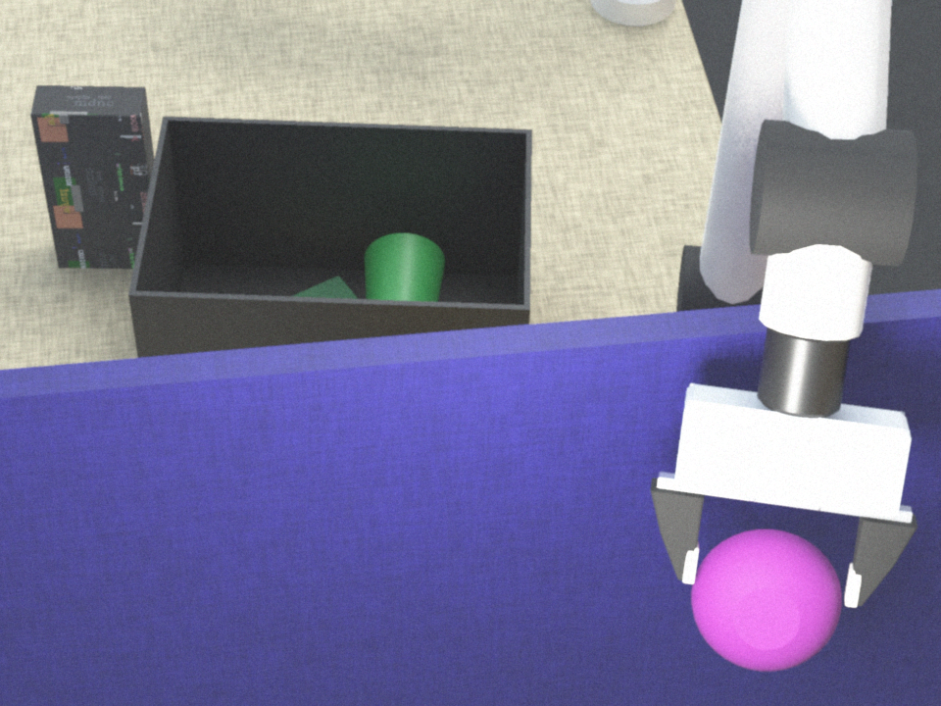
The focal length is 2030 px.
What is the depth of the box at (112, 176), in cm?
167.3
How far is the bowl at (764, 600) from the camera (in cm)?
109.0
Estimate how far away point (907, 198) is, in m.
0.994
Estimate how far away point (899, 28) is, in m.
3.467
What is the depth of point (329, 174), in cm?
168.2
